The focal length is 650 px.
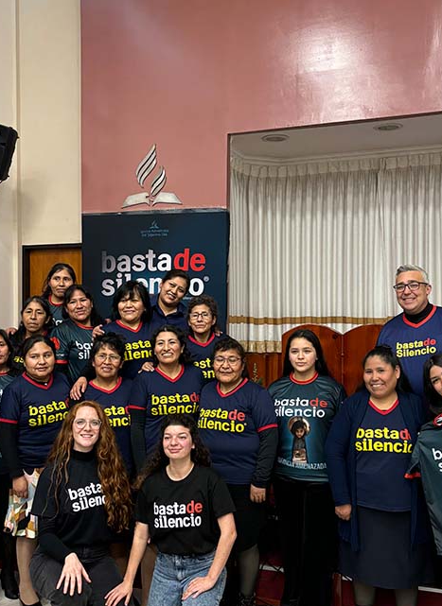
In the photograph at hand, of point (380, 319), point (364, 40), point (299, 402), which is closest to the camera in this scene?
point (299, 402)

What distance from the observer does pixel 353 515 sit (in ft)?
10.2

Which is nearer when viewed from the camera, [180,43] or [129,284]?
[129,284]

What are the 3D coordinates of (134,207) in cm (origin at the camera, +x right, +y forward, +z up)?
(-69, 521, 76)

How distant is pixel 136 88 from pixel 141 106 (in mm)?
151

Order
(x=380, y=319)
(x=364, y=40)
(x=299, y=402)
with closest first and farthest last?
(x=299, y=402) → (x=364, y=40) → (x=380, y=319)

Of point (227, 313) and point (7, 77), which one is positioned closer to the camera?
point (227, 313)

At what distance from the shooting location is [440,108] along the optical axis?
449cm

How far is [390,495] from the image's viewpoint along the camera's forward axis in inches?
120

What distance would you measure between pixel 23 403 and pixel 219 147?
8.38ft

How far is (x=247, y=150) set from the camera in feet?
19.0

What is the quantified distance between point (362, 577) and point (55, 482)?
1.55 meters

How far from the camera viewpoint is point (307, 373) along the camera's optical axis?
340 cm

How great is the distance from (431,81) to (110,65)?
2.50 m

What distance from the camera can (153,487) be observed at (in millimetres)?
3060

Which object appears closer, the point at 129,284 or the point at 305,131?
the point at 129,284

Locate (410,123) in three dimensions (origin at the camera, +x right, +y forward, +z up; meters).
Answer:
(1.40, 4.93, 1.33)

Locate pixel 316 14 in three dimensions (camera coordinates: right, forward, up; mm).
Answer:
(682, 4787, 2059)

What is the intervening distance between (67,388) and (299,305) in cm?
296

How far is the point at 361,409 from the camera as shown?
3.17m

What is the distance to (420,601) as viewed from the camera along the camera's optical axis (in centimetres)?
329

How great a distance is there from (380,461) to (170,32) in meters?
3.73

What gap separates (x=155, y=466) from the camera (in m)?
3.12
